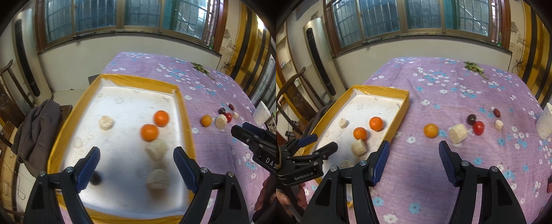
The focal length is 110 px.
Is the separation between the dark fruit at (x=95, y=178) and the camera under 30 centimetres? (Y/N)

Y

Is the separation between the point at (x=173, y=142) and the camera under 50 centimetres? (Y/N)

Y

Is the separation between the yellow-rimmed white tray at (x=182, y=110) and the camera under 41 centimetres? (Y/N)

Y

Is the separation between the point at (x=210, y=72) and the camera under 85 centimetres? (Y/N)

Y

Is the separation between the point at (x=89, y=55) and the camera under 80 centimetres? (Y/N)

N

Is the separation between the point at (x=162, y=61) and the camera under 100 centimetres? (Y/N)

Y

Where along the depth axis is the point at (x=69, y=58), counting from the camera? Roughly is fine. Write numbers in words.

one hundred eight centimetres

